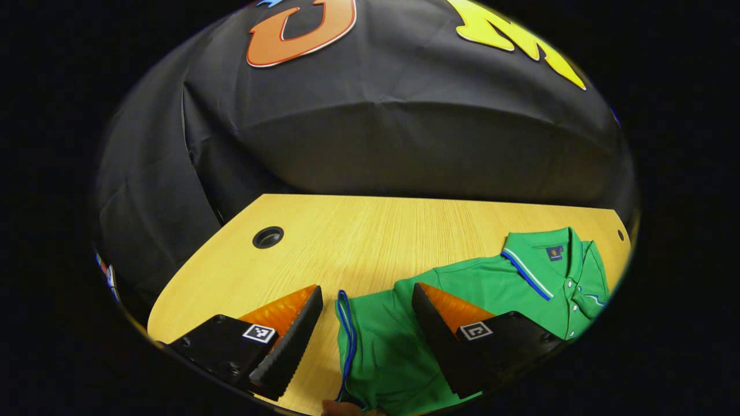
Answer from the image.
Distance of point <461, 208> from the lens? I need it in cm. About 26.0 cm
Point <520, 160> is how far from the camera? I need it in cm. About 21.4 cm
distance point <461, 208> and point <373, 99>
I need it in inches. About 9.0 in
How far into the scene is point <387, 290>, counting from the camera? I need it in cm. About 16.0 cm
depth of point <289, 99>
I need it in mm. About 236 mm
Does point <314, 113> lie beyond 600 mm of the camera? No
